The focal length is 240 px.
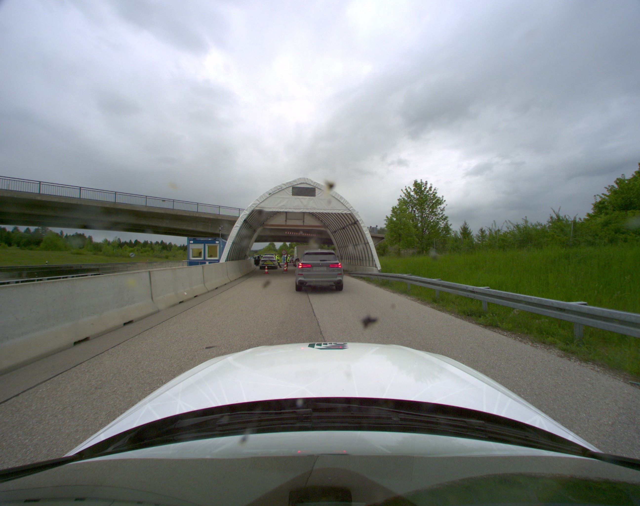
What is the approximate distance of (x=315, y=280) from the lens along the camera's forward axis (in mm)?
9162

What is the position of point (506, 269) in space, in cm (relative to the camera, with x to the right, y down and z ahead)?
(650, 64, 854)

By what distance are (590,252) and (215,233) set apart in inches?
1322

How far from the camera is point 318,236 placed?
4207cm

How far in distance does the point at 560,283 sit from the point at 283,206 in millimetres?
13692

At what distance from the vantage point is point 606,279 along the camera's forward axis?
5841mm

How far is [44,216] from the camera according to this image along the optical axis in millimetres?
26135

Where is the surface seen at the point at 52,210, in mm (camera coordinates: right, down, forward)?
(-26141, -3926, 22986)

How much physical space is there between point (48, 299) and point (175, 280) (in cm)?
394

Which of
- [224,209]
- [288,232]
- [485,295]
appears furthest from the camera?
[288,232]

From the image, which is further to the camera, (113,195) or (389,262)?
(113,195)

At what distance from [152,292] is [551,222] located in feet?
70.9

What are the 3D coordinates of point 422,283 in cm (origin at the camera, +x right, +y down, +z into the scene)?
(340, 107, 827)

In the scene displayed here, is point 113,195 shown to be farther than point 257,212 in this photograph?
Yes

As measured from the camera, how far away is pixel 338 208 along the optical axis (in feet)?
54.7

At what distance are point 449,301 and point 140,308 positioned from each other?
8.75 m

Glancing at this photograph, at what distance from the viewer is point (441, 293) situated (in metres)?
8.23

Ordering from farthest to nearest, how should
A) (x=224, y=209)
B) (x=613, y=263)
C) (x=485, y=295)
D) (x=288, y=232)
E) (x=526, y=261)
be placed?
(x=288, y=232), (x=224, y=209), (x=526, y=261), (x=613, y=263), (x=485, y=295)

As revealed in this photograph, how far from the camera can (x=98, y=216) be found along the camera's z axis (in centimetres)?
2494

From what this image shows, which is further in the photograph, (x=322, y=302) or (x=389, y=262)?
(x=389, y=262)

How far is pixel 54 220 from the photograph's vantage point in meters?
26.6

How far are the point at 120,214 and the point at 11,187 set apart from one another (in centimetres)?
728

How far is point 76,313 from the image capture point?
14.5ft
